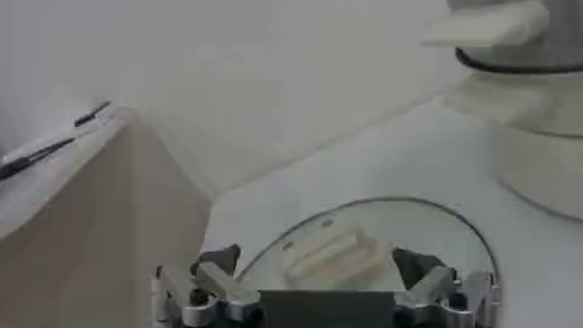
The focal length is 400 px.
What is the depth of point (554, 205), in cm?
34.5
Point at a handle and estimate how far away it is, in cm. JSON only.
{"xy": [504, 24], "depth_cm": 25.7}
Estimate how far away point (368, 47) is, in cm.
64.3
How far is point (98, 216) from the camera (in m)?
0.695
